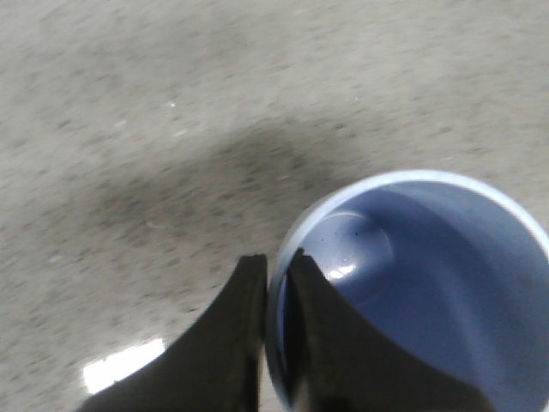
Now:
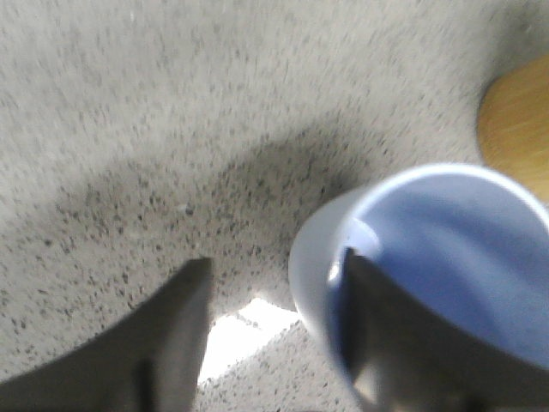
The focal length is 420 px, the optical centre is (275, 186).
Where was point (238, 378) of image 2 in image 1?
hidden
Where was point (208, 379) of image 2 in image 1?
hidden
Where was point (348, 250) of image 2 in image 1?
on the gripper
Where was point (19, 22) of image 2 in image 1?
out of view
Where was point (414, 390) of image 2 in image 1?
on the gripper
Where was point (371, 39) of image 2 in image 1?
out of view
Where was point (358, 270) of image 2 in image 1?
on the gripper
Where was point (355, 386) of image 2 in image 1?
on the gripper
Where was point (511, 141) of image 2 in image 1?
out of view
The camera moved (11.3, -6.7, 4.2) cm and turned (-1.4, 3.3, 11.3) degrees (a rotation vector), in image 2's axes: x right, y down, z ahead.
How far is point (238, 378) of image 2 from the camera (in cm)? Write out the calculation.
Match in image 1: hidden, so can't triangulate
Depth by eye: about 20.5 cm
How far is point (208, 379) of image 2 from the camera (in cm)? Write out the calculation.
Match in image 1: hidden, so can't triangulate
Depth by eye: about 20.2 cm
